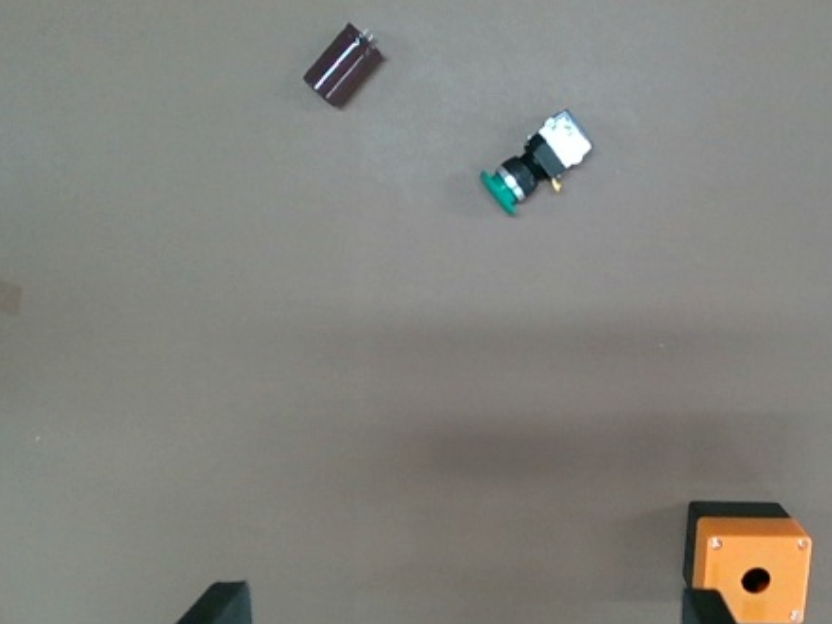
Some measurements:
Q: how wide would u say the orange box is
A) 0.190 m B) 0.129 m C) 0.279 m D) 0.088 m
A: D
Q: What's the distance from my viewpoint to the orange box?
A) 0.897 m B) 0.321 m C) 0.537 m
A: C
